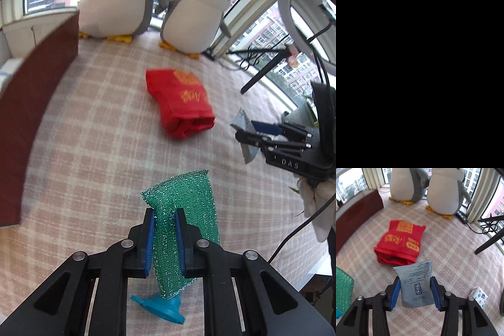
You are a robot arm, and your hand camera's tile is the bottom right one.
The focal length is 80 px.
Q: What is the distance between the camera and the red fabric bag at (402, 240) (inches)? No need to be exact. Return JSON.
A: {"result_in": 7}
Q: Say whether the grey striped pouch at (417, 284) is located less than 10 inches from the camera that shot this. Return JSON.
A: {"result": true}
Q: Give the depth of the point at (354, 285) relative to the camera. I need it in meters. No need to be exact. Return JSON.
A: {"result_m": 0.17}
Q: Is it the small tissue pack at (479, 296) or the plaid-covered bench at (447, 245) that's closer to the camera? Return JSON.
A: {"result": "small tissue pack"}
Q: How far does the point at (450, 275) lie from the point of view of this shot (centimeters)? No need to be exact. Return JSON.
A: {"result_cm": 19}
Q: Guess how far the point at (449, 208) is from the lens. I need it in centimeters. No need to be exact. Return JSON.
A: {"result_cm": 24}
